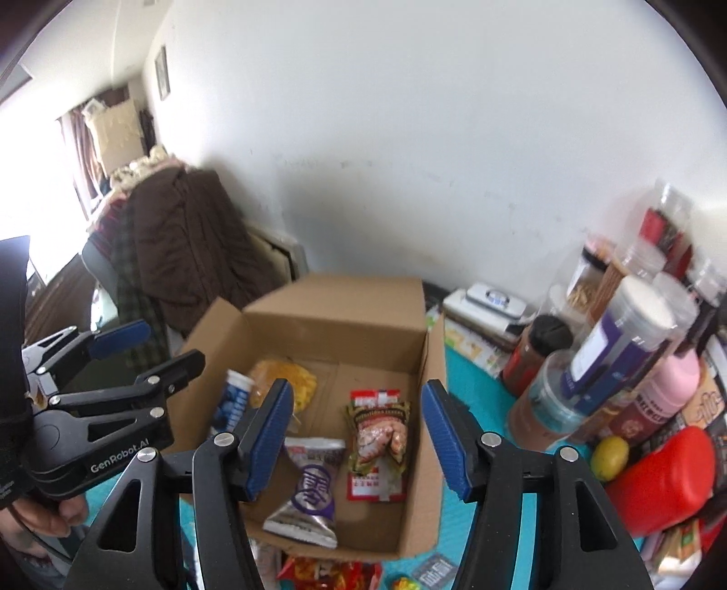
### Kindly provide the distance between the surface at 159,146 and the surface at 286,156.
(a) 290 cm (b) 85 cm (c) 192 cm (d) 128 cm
c

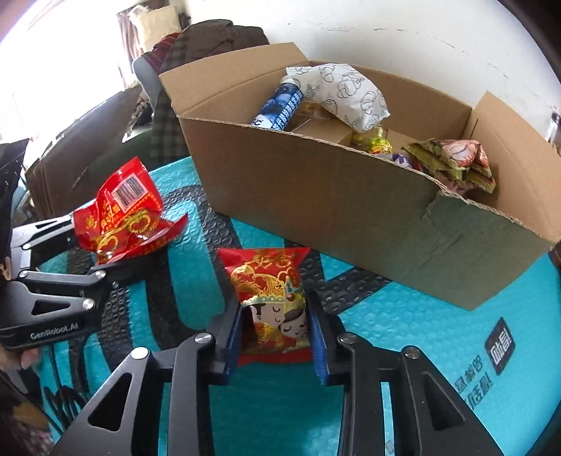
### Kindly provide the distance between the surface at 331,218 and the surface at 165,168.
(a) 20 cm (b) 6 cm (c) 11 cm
a

